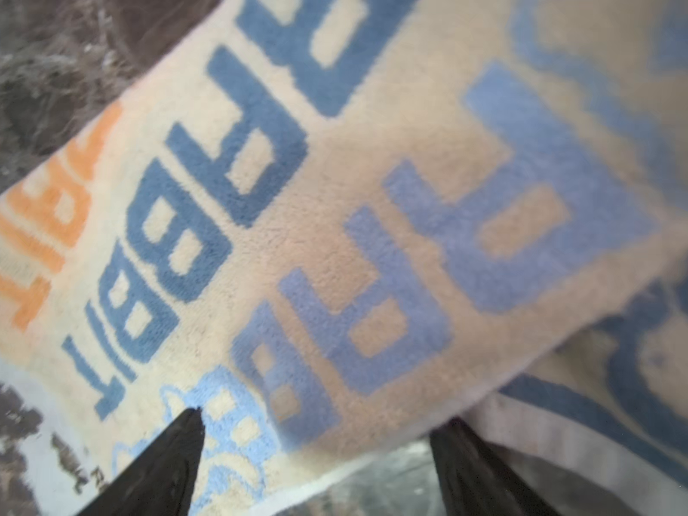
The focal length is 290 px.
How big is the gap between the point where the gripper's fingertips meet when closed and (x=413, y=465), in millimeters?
40

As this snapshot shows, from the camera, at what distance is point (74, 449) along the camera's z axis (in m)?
0.148

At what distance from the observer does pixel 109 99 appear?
0.120 meters

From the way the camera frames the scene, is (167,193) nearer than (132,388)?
Yes

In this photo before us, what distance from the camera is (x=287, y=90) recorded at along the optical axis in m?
0.085

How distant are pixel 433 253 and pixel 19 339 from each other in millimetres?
213

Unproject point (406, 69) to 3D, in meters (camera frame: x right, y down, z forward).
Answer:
(0.016, -0.047, 0.078)

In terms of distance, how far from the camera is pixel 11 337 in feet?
0.461

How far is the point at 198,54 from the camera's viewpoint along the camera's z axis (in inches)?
3.53

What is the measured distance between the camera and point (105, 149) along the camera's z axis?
4.13 inches

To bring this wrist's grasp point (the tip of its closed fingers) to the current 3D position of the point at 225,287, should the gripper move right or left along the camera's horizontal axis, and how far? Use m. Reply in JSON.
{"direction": "left", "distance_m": 0.033}

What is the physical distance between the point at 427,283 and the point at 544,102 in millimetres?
50

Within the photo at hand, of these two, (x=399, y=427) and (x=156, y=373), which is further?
(x=156, y=373)

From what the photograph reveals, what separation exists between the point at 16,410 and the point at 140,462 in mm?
184

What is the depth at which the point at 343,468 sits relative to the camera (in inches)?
3.91

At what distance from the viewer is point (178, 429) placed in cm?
7.6

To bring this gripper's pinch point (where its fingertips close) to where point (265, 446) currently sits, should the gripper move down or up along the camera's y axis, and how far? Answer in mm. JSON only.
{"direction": "down", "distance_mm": 18}

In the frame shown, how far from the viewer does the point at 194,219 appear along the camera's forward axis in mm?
99

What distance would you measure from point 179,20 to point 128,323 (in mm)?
118

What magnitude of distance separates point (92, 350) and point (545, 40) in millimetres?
199

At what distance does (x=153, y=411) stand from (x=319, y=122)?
13.7cm

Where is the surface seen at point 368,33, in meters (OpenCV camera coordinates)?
(0.006, -0.056, 0.078)

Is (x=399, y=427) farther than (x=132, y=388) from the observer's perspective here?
No

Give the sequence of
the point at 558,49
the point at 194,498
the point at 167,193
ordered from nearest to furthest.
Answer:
1. the point at 558,49
2. the point at 167,193
3. the point at 194,498

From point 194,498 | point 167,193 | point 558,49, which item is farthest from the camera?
point 194,498

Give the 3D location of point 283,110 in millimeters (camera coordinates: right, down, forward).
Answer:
(-19, -42, 86)

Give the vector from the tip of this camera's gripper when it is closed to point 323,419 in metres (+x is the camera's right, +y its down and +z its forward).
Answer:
(0.003, 0.001, 0.005)
